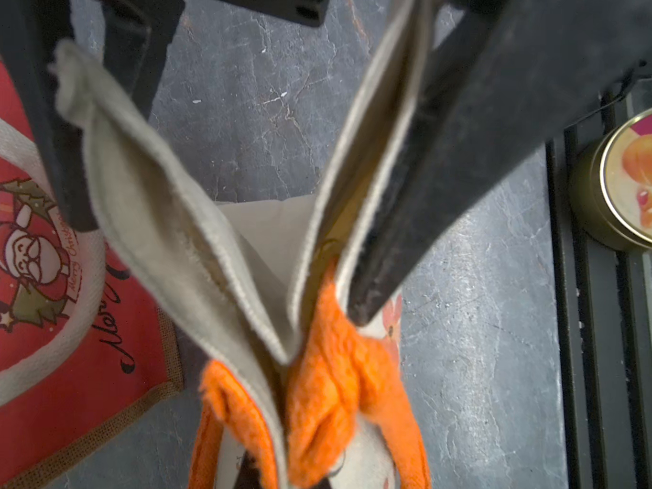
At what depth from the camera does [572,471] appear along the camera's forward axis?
285 millimetres

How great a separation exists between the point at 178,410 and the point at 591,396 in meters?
0.350

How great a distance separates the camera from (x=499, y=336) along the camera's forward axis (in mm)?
293

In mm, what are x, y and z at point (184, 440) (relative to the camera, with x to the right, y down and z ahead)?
(-131, 169, 282)

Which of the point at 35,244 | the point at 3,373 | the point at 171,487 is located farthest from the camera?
the point at 171,487

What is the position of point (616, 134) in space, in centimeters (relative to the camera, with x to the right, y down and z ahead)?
(21.0, -7.6, 26.6)

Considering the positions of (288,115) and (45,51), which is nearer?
(45,51)

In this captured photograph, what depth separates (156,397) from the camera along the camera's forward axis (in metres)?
0.266

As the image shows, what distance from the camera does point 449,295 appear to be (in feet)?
0.971

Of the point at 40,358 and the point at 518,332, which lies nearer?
the point at 40,358

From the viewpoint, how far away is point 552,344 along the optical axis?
0.293 metres

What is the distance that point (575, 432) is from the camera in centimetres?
28.5

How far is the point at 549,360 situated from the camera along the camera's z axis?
29.2cm

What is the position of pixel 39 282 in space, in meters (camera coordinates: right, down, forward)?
(-0.191, 0.024, 0.190)

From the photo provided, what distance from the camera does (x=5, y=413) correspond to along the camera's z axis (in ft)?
0.476

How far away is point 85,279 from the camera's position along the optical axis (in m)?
0.178

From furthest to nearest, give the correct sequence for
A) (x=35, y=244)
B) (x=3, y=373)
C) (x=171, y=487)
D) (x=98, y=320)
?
(x=171, y=487) → (x=98, y=320) → (x=35, y=244) → (x=3, y=373)

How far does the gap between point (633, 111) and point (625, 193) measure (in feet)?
0.300

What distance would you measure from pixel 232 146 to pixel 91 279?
0.584ft

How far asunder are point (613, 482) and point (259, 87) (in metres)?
0.430

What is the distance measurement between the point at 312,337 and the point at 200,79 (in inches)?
13.12
